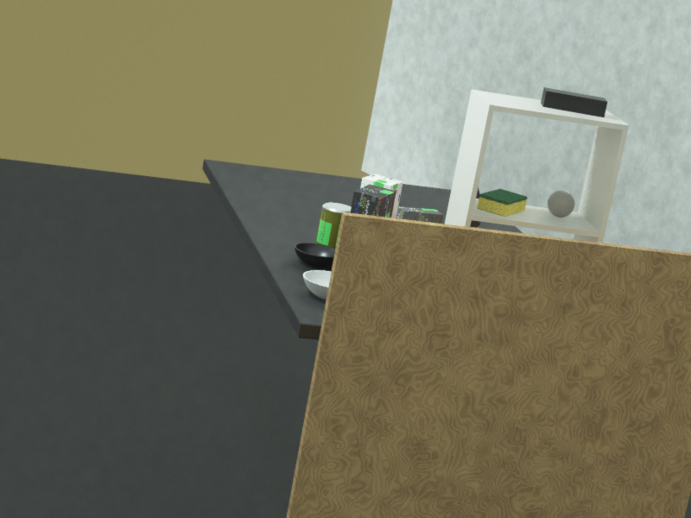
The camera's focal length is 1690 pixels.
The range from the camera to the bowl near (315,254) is 12.3 feet.
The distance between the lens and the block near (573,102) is 11.2 feet.
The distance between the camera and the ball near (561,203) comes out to 11.4 feet.
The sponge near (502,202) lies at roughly 11.2 feet from the camera.
